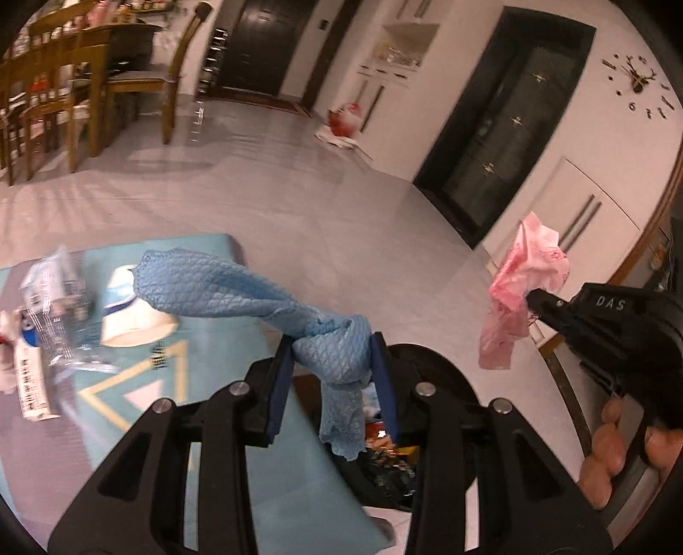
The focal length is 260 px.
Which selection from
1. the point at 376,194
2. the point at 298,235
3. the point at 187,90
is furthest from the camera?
the point at 187,90

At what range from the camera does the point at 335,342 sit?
0.110 m

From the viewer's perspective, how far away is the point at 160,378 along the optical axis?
0.719ft

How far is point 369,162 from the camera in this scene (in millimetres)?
2095

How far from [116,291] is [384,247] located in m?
1.103

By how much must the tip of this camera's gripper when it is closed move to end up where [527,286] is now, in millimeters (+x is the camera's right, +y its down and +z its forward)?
(148, -26, 26)

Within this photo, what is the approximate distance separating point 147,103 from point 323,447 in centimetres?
259.8

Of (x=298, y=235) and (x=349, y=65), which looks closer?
(x=298, y=235)

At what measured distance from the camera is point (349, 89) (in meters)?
2.308

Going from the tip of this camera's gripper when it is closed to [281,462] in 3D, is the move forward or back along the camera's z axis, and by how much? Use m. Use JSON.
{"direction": "forward", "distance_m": 0.078}

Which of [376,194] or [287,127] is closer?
[376,194]

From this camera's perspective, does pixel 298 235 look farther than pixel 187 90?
No

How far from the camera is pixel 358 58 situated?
210.2cm

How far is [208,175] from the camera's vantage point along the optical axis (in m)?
1.125

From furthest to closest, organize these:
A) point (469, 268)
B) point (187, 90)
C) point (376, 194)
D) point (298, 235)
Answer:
point (187, 90) → point (376, 194) → point (469, 268) → point (298, 235)

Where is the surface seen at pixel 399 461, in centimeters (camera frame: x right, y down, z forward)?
(9.7, 26.6, 29.6)

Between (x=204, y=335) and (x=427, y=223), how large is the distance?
165.1cm

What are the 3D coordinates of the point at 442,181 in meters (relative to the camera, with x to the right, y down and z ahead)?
(1.041, -0.869, 2.191)

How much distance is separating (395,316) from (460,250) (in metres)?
0.959

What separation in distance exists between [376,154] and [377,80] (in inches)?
31.80

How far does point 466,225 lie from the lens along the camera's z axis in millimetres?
1898

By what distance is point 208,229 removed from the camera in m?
0.861

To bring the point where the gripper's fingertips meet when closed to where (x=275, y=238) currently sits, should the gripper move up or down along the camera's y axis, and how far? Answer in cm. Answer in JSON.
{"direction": "up", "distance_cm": 17.0}

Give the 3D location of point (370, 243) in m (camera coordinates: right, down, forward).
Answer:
(0.181, -0.144, 1.184)

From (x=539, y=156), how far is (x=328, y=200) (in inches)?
54.88

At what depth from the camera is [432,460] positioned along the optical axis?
4.8 centimetres

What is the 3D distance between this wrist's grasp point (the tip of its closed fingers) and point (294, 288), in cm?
69.7
